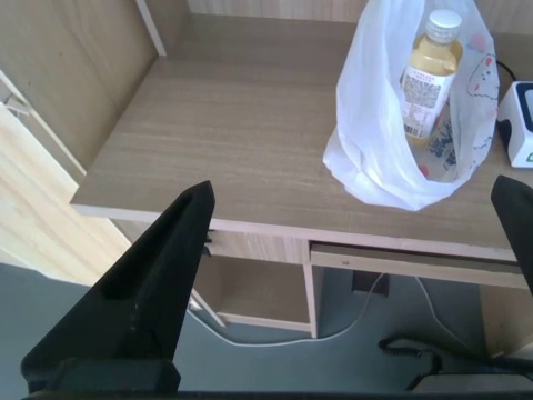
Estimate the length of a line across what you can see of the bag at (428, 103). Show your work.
Real size ~ 21.1 cm
Edge pixels: (338, 86), (495, 116)
Size in the image = sqrt((495 - 338)**2 + (116 - 86)**2) = 160 px
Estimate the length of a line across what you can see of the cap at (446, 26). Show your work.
Real size ~ 3.4 cm
Edge pixels: (429, 21), (458, 31)
Size in the image = sqrt((458 - 429)**2 + (31 - 21)**2) = 31 px
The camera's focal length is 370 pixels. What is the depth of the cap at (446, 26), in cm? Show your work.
Depth = focal length * real size / size in the image = 370 * 3.4 / 31 = 40.6 cm
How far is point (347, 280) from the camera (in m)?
1.15
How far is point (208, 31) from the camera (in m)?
0.68
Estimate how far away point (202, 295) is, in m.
0.87
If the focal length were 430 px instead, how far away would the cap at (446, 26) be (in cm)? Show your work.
Depth = focal length * real size / size in the image = 430 * 3.4 / 31 = 47.2 cm
